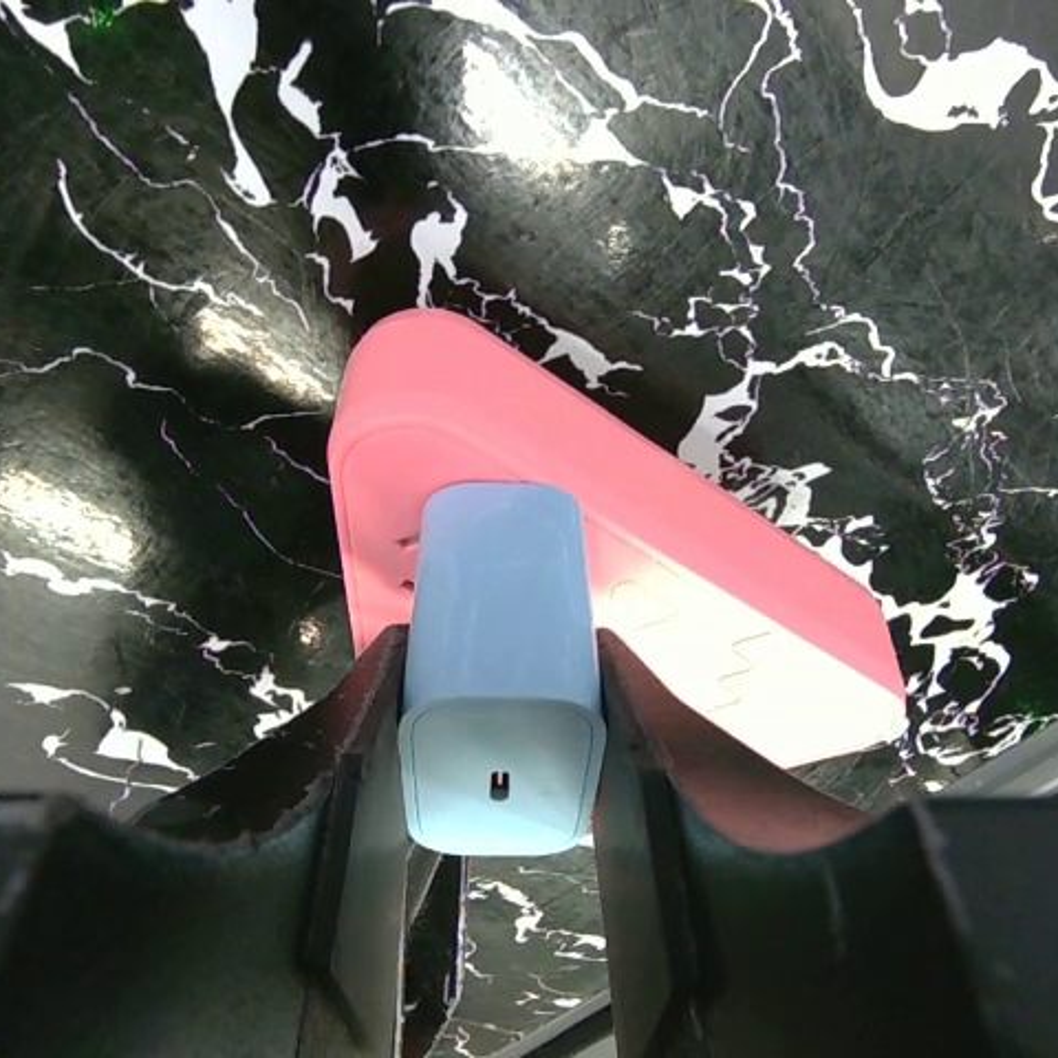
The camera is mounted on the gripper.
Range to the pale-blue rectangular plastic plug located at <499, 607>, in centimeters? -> 12.2 cm
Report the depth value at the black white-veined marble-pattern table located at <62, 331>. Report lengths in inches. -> 6.3 in
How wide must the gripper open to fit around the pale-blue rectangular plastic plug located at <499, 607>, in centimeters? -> 2.6 cm
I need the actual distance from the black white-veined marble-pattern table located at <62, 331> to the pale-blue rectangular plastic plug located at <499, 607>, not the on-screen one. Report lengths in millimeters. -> 102 mm
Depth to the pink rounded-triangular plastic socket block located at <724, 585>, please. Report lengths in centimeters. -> 15.5 cm
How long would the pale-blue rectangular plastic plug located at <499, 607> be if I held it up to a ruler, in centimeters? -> 5.8 cm
